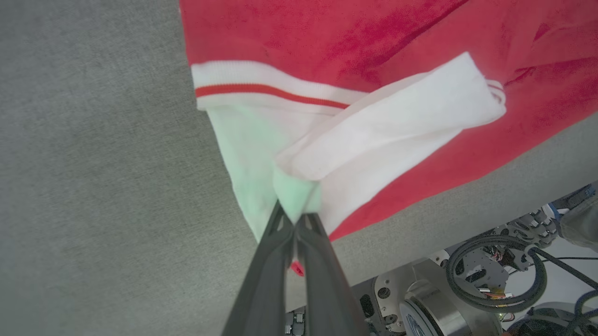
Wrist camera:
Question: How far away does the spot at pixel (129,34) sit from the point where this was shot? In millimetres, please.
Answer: About 130 mm

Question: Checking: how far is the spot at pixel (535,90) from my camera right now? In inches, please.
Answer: About 6.8 in

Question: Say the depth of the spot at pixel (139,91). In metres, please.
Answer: About 0.137 m

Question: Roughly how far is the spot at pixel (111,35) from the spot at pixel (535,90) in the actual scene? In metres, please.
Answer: About 0.303 m

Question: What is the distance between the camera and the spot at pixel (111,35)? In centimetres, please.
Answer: About 12.9 cm

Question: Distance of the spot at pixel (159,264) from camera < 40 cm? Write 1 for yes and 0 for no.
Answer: 1

